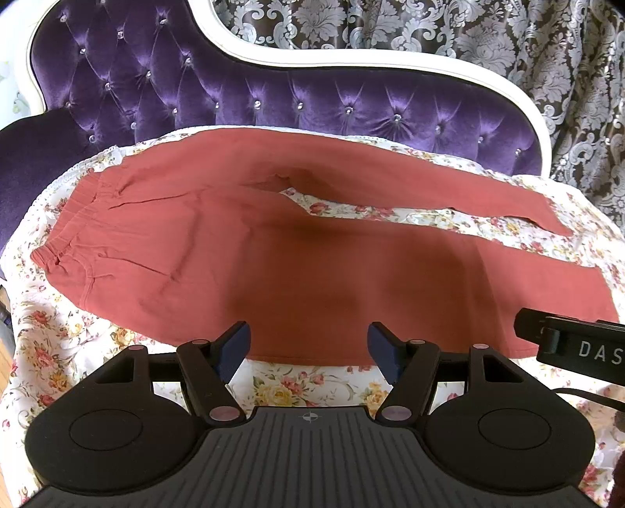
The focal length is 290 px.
Tell me the distance from the camera to pixel (x=205, y=37).

451 millimeters.

Tell me the distance from the camera to pixel (x=240, y=306).

253 millimeters.

Tell me the distance from the camera to pixel (x=363, y=161).

429 millimeters.

Tell me the distance from the camera to pixel (x=459, y=279).

279 millimeters.

Tell me the distance from the camera to pixel (x=175, y=133).

523 millimeters.

Tell me the distance from the camera to pixel (x=213, y=43).

464 millimeters.

